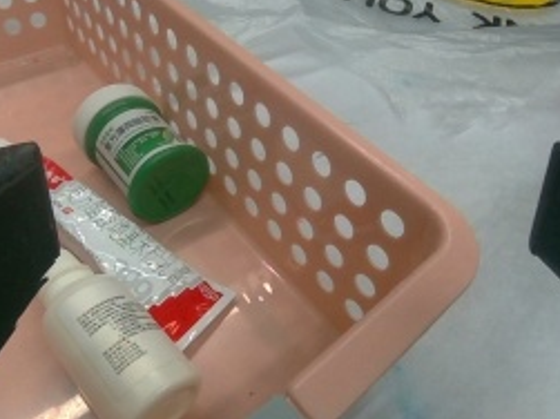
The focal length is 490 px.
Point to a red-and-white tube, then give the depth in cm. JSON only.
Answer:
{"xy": [134, 257], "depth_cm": 19.2}

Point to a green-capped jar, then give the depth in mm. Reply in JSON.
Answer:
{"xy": [143, 152], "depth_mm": 196}

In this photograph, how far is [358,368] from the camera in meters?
0.098

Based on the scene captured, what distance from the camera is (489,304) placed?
208 mm

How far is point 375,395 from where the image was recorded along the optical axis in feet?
0.586

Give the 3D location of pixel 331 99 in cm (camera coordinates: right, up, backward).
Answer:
(3.1, 6.7, -29.1)

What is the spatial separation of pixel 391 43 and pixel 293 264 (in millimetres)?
209

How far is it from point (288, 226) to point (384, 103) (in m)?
0.141

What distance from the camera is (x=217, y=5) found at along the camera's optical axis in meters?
0.349

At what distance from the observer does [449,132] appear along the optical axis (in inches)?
10.93

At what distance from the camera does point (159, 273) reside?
0.622ft

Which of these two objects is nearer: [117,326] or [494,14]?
[117,326]

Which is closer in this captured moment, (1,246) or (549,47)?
(1,246)

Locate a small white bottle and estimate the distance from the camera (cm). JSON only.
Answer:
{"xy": [114, 353], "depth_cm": 14.9}

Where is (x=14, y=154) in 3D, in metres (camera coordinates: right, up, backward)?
(-0.041, 0.009, -0.074)

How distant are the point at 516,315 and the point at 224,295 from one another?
0.122 meters

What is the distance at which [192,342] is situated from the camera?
180mm

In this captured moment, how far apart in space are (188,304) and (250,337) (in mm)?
27

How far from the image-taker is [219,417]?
16.8 centimetres

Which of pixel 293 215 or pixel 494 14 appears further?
pixel 494 14
